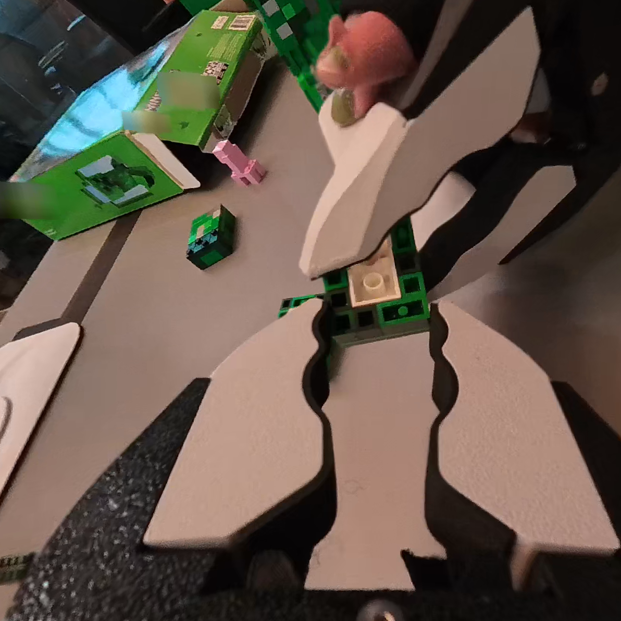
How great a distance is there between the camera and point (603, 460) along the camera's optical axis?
0.066 m

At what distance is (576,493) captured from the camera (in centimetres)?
6.2

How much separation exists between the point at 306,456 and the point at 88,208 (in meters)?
0.545

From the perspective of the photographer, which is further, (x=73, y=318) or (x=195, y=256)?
(x=73, y=318)

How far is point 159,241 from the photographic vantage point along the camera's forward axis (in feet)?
1.476

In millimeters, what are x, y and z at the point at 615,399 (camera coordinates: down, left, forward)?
(33, -114, 139)

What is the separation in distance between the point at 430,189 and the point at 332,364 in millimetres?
128

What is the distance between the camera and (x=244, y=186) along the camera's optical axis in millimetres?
409

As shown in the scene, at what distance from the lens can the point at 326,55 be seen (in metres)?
0.126

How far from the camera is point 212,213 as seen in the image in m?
0.377

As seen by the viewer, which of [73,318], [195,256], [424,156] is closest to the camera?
[424,156]

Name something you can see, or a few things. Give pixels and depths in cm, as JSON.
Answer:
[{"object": "green lego box", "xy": [110, 159], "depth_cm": 46.1}, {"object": "small green lego assembly", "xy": [386, 317], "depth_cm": 13.6}, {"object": "small green cube", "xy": [211, 238], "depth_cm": 35.2}, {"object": "grey table", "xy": [158, 322], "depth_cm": 36.3}, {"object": "white studded plate", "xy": [374, 284], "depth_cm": 13.7}]

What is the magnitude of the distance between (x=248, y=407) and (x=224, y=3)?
57.9 centimetres

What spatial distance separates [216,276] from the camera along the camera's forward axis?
350mm

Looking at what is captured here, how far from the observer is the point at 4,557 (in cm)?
29.8

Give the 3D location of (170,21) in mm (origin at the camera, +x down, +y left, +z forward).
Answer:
(-645, 301, 1054)

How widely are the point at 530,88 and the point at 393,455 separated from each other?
0.479 feet
